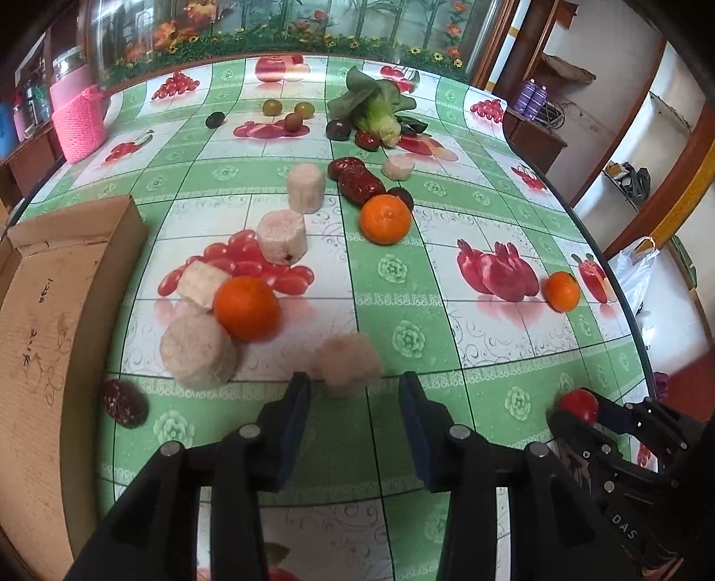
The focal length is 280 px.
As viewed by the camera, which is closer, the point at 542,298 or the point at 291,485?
the point at 291,485

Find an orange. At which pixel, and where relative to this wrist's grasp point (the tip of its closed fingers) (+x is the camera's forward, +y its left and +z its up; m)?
(246, 307), offset (-0.017, 0.046, 0.035)

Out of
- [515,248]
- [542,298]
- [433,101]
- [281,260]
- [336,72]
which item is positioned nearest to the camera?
[281,260]

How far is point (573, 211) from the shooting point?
30.3cm

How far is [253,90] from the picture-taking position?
0.31 m

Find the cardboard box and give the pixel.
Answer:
(54,313)

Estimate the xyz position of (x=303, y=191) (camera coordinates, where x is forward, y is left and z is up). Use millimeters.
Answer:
(163, 32, 75)

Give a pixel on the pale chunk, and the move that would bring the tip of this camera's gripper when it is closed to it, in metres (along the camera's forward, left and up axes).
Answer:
[347, 361], offset (-0.011, 0.002, 0.011)

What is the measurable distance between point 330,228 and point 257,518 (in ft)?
0.55

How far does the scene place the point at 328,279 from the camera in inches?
6.25

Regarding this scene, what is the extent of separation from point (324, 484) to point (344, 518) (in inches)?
0.75

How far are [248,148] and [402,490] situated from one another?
0.973 ft

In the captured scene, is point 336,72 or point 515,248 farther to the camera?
point 336,72

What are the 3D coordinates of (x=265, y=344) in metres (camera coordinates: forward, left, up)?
(0.132, 0.044, -0.018)

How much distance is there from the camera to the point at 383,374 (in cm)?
13.6

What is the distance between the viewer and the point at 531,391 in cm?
14.6

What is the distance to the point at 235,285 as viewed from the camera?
0.374ft

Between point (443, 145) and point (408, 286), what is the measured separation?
26.7 centimetres

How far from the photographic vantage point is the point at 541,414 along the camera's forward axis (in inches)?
5.46

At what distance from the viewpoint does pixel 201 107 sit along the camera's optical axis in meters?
0.28
